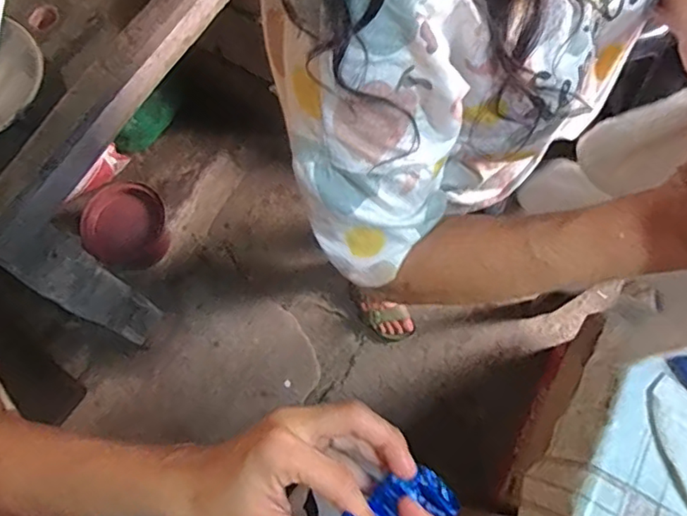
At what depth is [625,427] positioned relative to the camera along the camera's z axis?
0.670m

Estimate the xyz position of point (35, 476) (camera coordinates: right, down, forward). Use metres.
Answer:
(-0.198, 0.139, 0.358)

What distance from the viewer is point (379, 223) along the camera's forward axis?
403 mm

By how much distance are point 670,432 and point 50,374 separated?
1386mm

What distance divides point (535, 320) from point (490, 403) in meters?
0.238

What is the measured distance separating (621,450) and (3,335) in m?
1.363

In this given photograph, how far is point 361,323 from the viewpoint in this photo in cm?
148.3

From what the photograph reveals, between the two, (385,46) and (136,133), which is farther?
(136,133)

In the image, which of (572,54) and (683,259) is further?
(572,54)

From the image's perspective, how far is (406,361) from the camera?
1481mm

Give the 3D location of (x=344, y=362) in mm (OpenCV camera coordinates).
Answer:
(-4, 264, 1484)

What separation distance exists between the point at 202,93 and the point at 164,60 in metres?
1.276

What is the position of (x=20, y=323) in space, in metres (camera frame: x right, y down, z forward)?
(-0.826, 0.167, 1.380)

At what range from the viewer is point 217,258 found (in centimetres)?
153.3

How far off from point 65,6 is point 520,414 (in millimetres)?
1402

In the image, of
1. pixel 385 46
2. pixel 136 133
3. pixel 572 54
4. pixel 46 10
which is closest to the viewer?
pixel 385 46

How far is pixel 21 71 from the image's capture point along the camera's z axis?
0.958 m

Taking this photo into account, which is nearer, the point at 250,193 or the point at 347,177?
the point at 347,177

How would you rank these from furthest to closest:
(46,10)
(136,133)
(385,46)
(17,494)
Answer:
(136,133) → (46,10) → (17,494) → (385,46)

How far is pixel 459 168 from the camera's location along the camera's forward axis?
566mm

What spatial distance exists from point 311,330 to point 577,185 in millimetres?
1091

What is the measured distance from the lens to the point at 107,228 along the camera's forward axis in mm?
1371

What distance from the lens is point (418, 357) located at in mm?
1485
